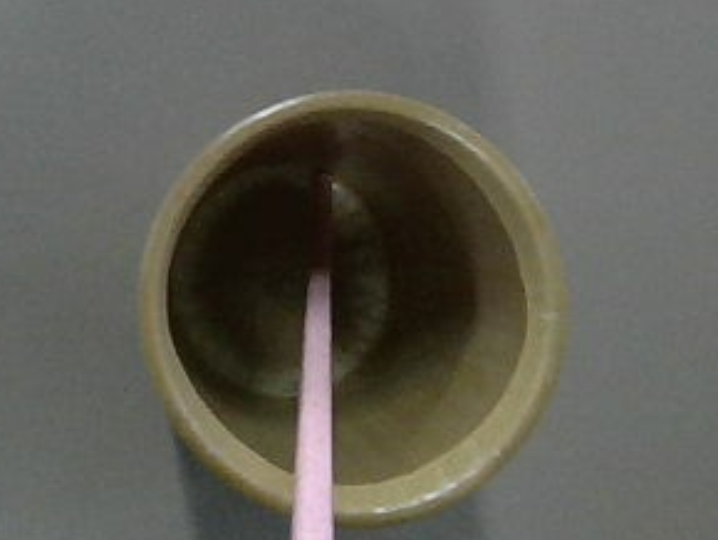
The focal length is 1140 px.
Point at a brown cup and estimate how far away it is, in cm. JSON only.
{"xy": [459, 390], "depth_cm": 25.4}
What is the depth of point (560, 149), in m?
0.355
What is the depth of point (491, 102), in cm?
35.4
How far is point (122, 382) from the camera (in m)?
0.345
